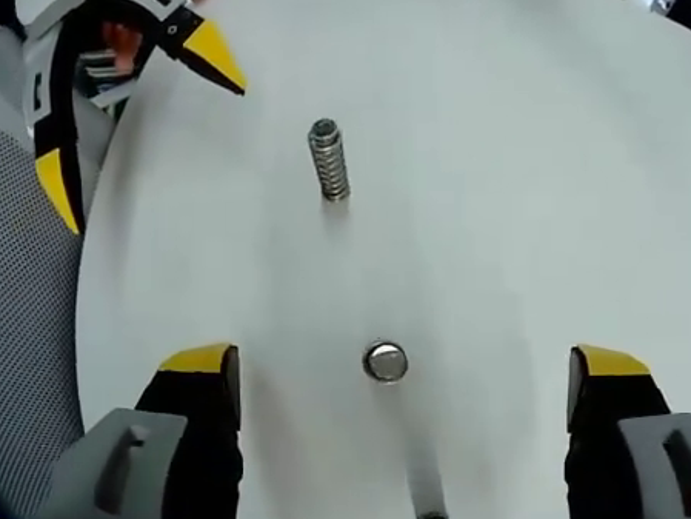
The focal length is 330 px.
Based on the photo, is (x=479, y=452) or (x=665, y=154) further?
(x=665, y=154)

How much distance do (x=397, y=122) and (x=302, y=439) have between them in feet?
0.647

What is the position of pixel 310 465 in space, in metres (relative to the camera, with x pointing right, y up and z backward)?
(-0.021, -0.104, -0.140)

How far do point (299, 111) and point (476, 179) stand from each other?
128 mm

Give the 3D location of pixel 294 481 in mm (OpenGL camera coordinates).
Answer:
(-30, -114, -137)

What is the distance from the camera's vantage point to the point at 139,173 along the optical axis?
0.204m

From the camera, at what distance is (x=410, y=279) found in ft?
0.546

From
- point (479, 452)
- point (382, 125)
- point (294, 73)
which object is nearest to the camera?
point (479, 452)

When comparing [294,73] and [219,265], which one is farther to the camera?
[294,73]

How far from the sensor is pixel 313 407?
0.150m

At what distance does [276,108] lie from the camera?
0.211 metres

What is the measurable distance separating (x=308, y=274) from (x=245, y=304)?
0.125 ft

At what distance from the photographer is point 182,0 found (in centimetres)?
12.7

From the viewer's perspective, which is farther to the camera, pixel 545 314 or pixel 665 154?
pixel 665 154

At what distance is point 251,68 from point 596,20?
1.443 ft

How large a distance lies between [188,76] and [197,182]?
0.409 feet

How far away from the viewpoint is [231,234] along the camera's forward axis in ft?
0.597

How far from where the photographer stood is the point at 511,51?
0.222 metres

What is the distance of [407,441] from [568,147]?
0.220 m

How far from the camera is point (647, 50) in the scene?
0.753ft

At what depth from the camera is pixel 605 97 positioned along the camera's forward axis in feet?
0.660

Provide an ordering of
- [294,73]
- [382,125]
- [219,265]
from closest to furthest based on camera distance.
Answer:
[219,265]
[382,125]
[294,73]

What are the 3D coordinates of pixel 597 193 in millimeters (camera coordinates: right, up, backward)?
(173, 40, -173)
